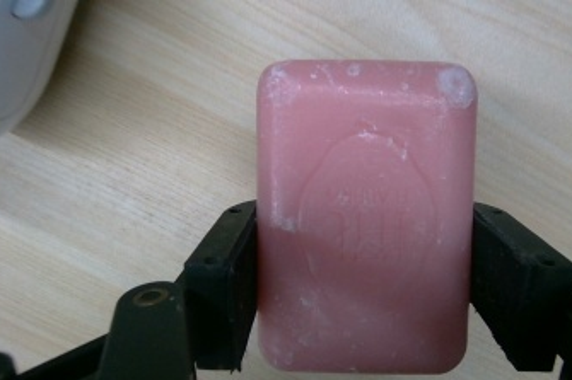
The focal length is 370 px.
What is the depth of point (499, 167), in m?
0.138
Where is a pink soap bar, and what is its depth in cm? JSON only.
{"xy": [366, 123], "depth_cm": 7.9}
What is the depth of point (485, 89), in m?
0.135
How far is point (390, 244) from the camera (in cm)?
8.1
